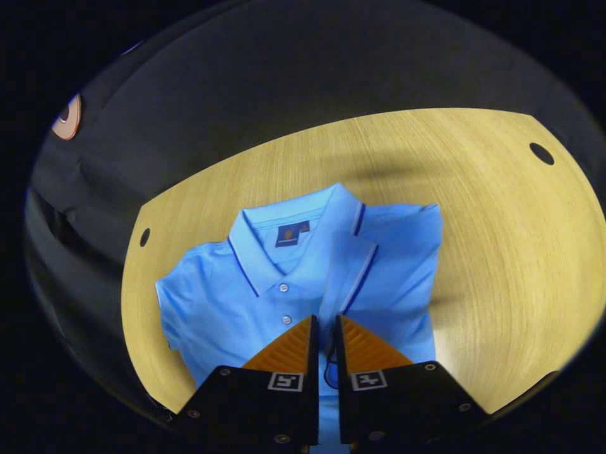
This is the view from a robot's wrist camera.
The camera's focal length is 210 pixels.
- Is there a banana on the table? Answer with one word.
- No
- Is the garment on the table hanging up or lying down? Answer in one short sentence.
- It is lying down on the tabletop.
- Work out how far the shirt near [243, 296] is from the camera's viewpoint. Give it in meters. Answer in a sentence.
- From the lens, the shirt near [243, 296] is about 0.212 m away.
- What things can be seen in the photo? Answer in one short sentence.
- A blue polo shirt, a wooden tabletop, black fabric and a two-fingered gripper are in view.
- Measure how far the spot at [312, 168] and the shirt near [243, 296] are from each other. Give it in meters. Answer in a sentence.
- The straight-line distance between the spot at [312, 168] and the shirt near [243, 296] is 0.204 m.
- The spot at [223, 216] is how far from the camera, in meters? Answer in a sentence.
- Along the camera's viewing axis, the spot at [223, 216] is 0.289 m out.
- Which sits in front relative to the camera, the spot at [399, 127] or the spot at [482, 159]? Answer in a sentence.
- Between the spot at [399, 127] and the spot at [482, 159], the one more in the foreground is the spot at [482, 159].
